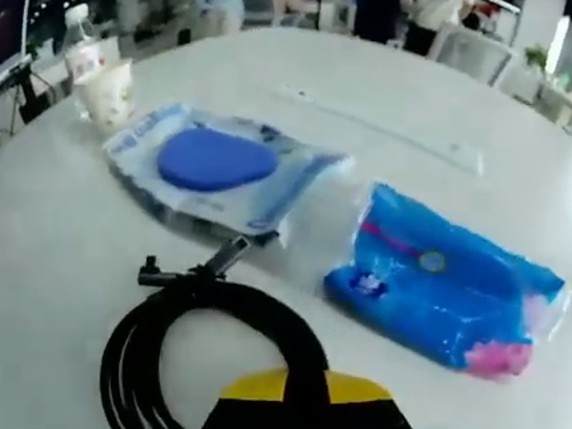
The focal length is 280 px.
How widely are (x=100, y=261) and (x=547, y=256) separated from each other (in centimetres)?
35.4

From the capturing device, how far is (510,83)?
8.941 feet

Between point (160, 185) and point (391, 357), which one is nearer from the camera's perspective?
point (391, 357)

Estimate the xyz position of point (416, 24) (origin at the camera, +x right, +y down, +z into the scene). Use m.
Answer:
(1.009, -1.603, 1.747)

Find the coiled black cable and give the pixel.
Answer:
[202, 348]

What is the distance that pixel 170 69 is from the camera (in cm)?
46.9

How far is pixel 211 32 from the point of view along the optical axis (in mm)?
2182

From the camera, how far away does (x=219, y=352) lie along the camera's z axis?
123 millimetres

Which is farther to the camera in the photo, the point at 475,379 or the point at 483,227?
the point at 483,227

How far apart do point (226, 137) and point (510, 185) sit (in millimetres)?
293

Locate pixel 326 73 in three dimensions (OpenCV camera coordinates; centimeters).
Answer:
(6.1, -23.3, 42.1)

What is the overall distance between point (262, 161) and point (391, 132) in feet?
0.515

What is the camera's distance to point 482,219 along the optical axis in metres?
0.194

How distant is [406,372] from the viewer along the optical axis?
0.114 metres

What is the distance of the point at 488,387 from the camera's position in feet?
0.335

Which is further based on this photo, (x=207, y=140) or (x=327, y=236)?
(x=207, y=140)

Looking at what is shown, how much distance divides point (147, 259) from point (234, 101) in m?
0.245

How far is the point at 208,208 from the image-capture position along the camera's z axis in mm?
176
